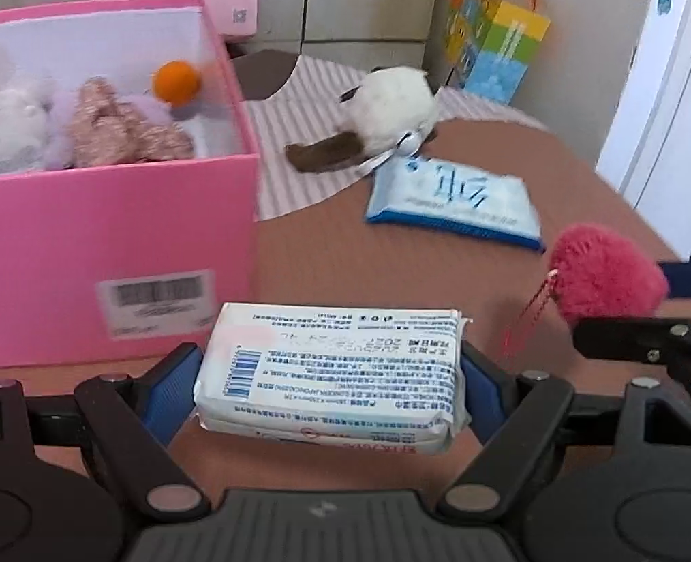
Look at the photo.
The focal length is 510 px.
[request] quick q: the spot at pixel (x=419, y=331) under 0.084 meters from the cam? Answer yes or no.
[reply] No.
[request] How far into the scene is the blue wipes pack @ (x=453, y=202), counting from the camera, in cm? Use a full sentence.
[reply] Looking through the camera, the blue wipes pack @ (x=453, y=202) is about 35.2 centimeters away.
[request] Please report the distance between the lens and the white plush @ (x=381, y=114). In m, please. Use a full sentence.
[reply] The depth of the white plush @ (x=381, y=114) is 0.374 meters.
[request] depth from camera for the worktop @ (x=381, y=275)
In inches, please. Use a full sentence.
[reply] The camera is separated from the worktop @ (x=381, y=275) by 12.2 inches.
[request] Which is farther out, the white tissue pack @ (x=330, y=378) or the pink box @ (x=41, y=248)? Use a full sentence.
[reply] In terms of distance to the camera, between the white tissue pack @ (x=330, y=378) and the pink box @ (x=41, y=248) the larger belongs to the pink box.
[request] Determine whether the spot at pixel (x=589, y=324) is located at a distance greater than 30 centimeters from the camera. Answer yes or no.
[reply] No.
